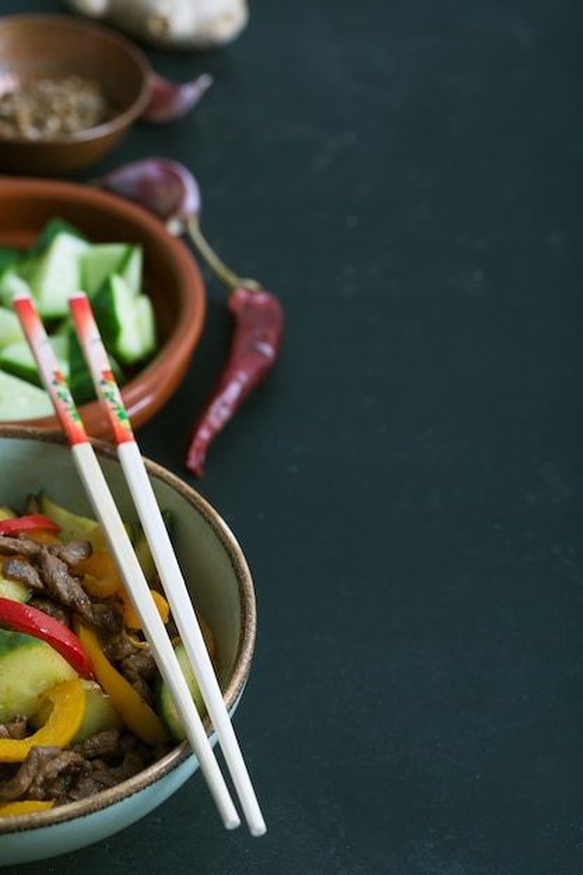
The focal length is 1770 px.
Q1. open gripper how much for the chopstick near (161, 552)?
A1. roughly 0.006 m

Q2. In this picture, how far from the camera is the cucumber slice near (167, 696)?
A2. roughly 0.510 m

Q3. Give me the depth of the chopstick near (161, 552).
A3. roughly 0.521 m

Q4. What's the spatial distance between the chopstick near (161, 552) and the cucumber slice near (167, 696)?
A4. roughly 0.042 m

